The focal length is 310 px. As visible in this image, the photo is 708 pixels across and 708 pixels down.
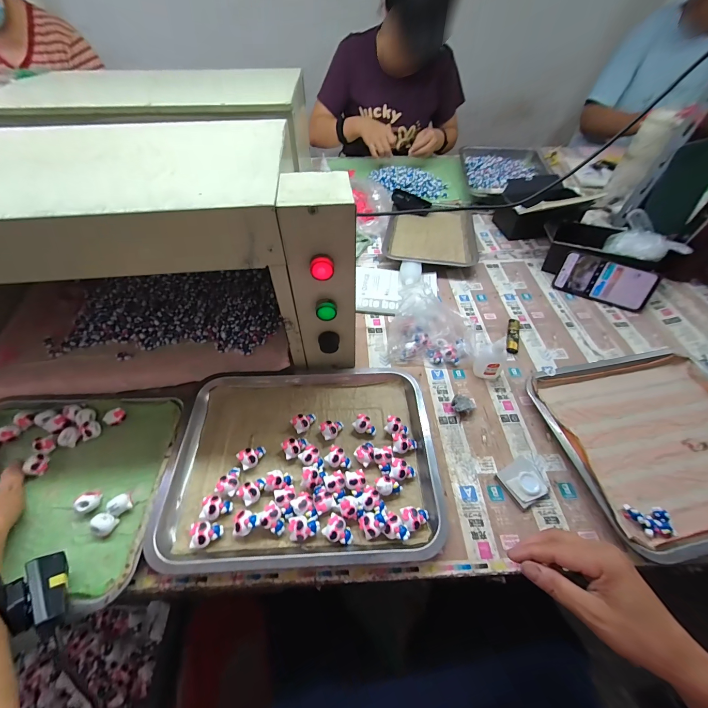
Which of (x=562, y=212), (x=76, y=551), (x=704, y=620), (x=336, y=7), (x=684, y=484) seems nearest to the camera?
(x=76, y=551)

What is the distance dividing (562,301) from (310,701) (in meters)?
0.763

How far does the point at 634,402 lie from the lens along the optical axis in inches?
18.60

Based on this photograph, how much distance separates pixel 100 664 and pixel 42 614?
0.283m

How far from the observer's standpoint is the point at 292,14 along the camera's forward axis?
138.9cm

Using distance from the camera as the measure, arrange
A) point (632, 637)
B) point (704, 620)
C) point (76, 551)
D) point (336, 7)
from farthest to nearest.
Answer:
point (336, 7)
point (704, 620)
point (76, 551)
point (632, 637)

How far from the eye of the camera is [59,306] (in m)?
0.578

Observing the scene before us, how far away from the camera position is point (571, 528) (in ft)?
1.227

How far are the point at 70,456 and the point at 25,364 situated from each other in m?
0.208

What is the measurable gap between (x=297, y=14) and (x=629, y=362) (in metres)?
1.911

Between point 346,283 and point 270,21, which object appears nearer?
point 346,283

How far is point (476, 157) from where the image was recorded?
36.53 inches

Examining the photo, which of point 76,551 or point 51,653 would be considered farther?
point 51,653

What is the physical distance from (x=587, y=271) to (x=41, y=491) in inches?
36.29

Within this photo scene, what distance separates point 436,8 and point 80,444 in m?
1.159

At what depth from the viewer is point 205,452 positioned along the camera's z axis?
16.75 inches

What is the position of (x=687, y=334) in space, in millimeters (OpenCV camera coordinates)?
(552, -33, 509)

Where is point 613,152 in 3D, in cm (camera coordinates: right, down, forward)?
(68.3, -52.9, 81.0)

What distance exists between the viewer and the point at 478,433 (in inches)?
17.84

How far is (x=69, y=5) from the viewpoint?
1.252m

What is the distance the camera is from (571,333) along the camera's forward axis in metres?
0.555

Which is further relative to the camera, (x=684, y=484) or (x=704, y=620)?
(x=704, y=620)

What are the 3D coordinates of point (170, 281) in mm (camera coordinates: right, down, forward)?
(-354, -139, 595)
